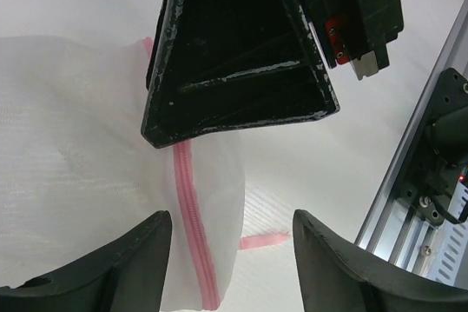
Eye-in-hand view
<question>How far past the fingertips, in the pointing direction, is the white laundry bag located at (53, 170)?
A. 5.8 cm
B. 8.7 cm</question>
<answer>B. 8.7 cm</answer>
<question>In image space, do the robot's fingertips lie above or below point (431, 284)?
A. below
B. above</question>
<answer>B. above</answer>
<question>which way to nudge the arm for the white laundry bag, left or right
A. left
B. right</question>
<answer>A. left</answer>
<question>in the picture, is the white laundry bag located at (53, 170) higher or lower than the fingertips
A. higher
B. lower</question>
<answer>A. higher</answer>
